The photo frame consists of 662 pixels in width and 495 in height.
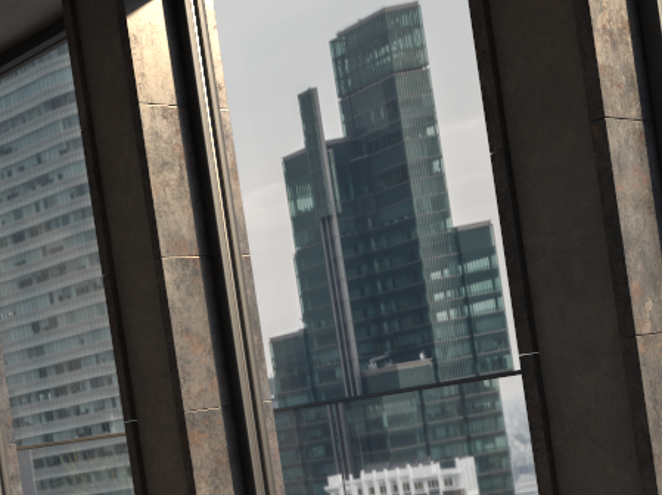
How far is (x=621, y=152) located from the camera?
3793mm

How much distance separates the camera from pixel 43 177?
19.8 ft

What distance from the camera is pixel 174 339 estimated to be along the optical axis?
196 inches

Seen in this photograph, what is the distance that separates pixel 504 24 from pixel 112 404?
260cm

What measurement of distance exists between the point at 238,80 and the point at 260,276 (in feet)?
2.47

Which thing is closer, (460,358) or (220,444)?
(460,358)

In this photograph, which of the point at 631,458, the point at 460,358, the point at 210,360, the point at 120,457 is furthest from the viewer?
the point at 120,457

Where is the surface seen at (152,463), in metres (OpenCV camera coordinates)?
(-0.71, 0.85, 5.13)

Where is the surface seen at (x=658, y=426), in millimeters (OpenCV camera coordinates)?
(901, 499, 3691)

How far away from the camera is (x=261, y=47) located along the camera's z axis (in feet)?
16.6

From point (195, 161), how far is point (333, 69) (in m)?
0.75

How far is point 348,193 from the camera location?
15.7 feet

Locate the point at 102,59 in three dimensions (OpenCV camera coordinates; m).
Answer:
(-0.91, -0.74, 5.29)

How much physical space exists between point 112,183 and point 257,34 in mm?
812

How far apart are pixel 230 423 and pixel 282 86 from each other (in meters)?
1.30

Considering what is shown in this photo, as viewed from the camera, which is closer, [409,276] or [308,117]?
[409,276]

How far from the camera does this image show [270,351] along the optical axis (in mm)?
5049

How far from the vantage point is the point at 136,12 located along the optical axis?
5180mm

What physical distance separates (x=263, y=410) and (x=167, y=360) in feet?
1.39

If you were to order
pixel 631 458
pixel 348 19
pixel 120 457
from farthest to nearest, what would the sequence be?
pixel 120 457 > pixel 348 19 > pixel 631 458

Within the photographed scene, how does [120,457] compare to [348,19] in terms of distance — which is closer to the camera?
[348,19]

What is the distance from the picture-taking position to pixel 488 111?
4.02 meters

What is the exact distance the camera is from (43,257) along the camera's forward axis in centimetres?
605
